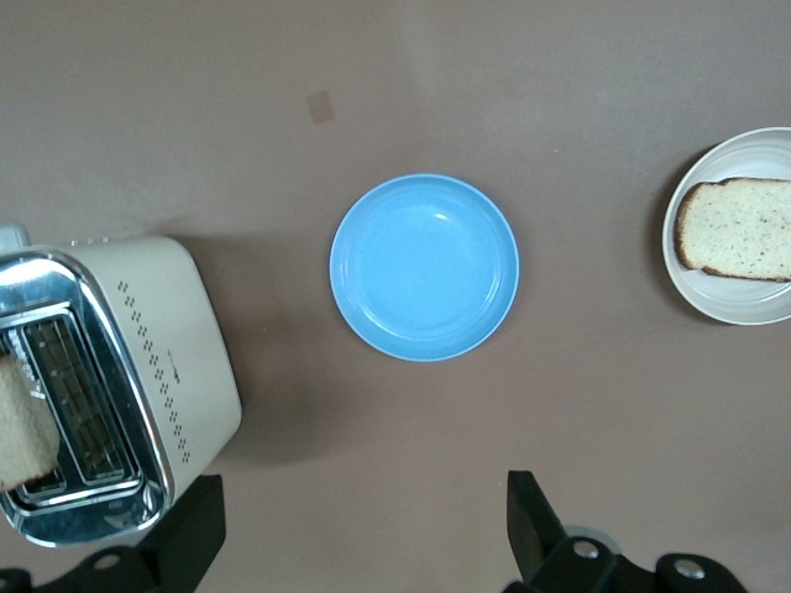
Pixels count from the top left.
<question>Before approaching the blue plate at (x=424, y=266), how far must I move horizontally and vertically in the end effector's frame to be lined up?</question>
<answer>right 3.7 cm, then up 6.9 cm</answer>
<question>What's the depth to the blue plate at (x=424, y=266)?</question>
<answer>51.9 cm</answer>
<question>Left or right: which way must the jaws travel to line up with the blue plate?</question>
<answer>right</answer>
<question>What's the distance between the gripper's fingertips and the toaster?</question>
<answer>30.0 cm</answer>
